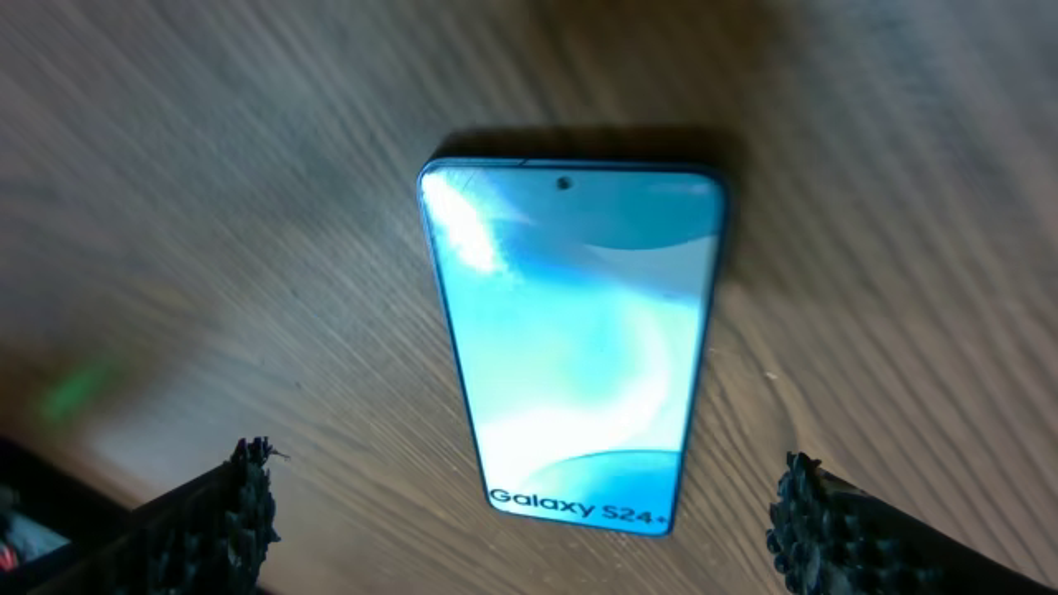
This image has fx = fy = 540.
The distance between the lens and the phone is 0.136 m.
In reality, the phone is 0.073 m wide.
